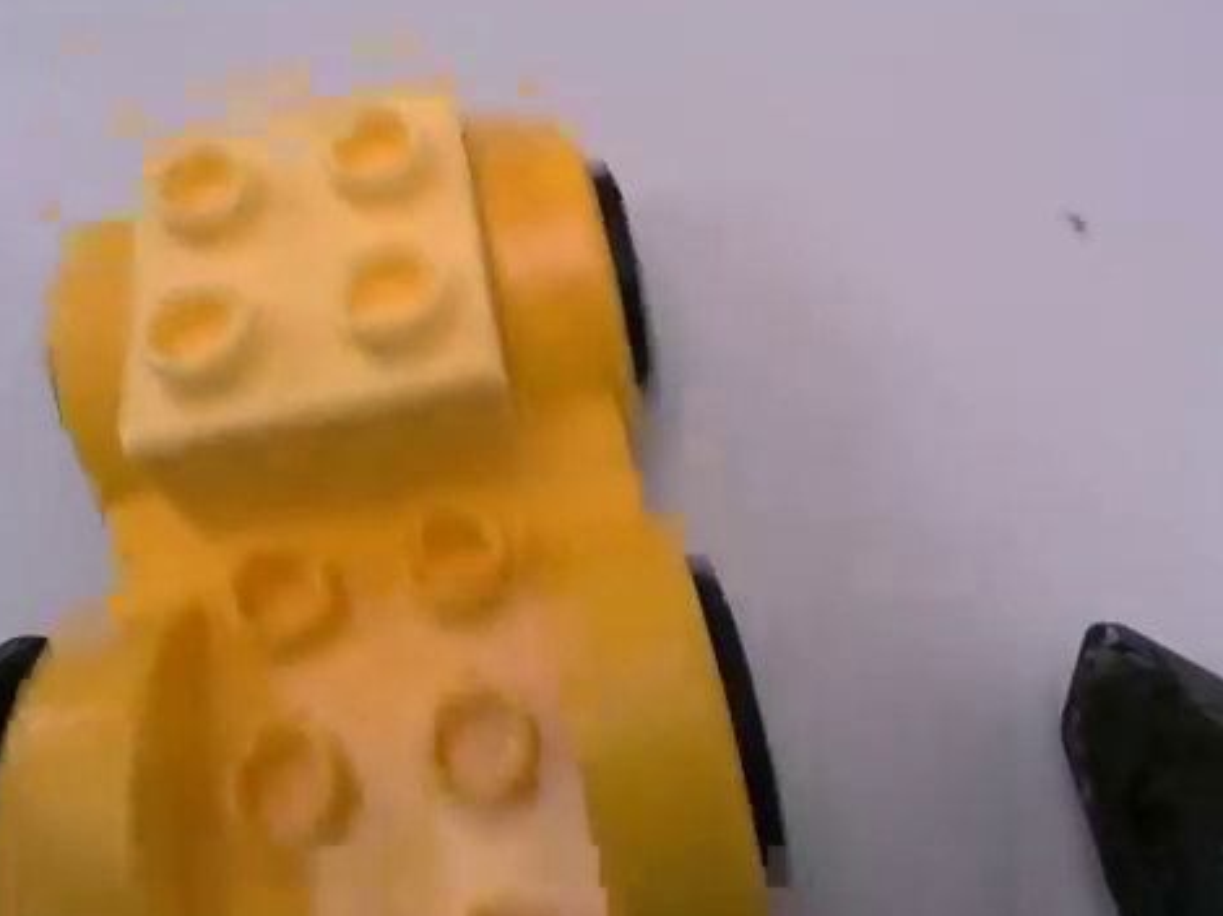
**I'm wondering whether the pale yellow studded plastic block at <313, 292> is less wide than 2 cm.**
nope

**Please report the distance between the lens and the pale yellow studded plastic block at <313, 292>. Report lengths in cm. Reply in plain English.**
8.7 cm, roughly.

